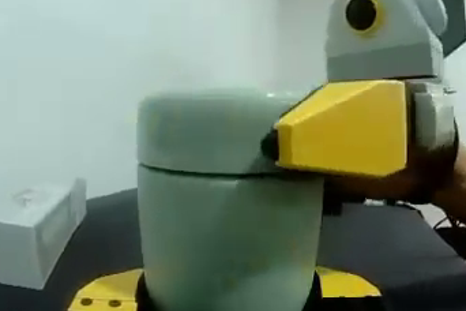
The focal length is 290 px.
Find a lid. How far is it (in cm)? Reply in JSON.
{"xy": [200, 131], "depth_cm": 6.9}
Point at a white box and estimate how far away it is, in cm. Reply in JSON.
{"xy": [25, 233], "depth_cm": 20.0}
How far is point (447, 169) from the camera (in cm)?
14.8
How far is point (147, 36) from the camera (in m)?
0.723
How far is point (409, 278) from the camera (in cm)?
24.8
